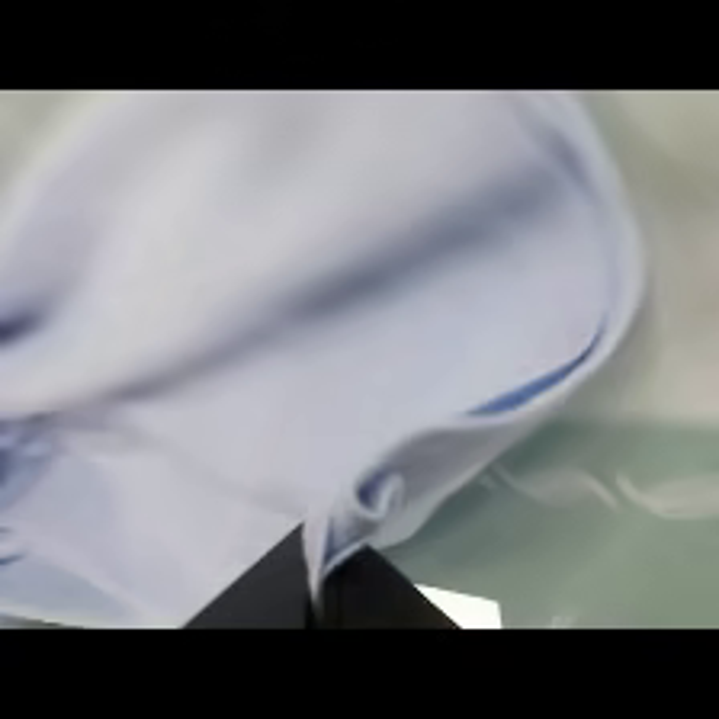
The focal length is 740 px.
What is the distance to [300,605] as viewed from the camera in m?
0.148

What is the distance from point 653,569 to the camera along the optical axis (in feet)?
0.719

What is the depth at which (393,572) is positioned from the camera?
0.521ft

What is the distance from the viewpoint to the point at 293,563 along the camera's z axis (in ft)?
0.536

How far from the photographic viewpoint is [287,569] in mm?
159

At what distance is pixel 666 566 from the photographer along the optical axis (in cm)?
21.7

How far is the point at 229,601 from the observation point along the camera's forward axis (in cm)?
14.1
